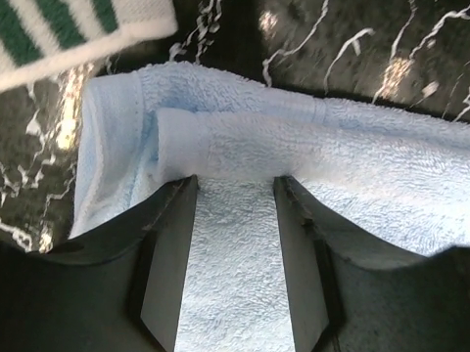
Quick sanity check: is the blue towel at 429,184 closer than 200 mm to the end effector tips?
Yes
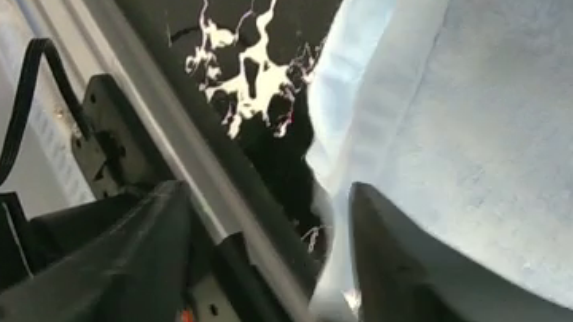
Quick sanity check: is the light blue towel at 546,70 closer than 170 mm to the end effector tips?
Yes
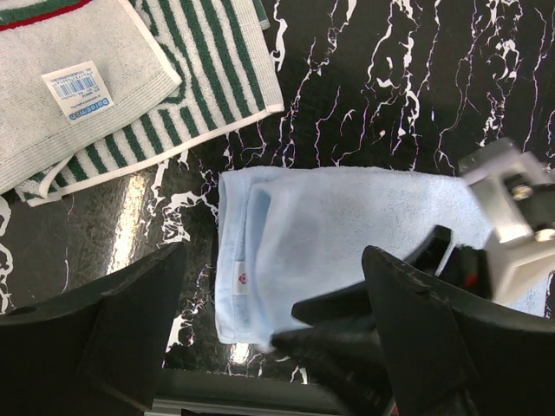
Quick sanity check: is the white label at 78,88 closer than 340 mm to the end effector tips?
Yes
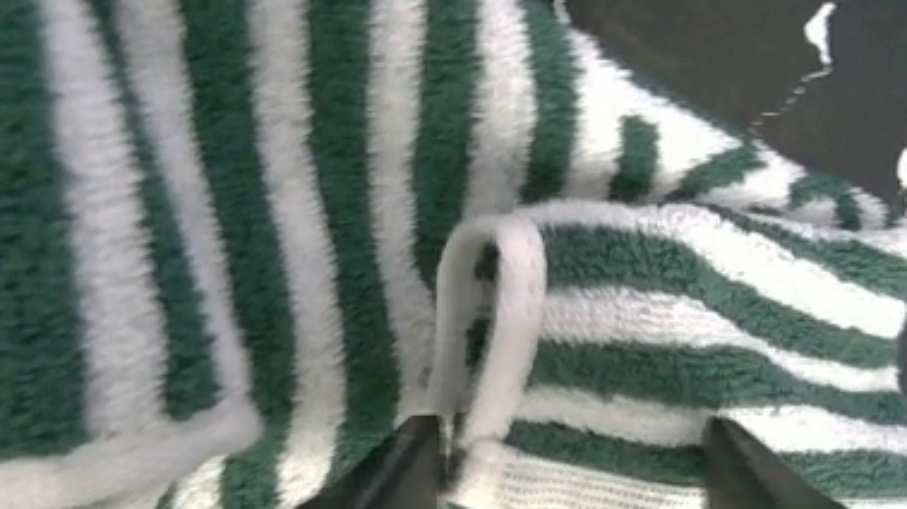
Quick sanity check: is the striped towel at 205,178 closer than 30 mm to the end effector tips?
No
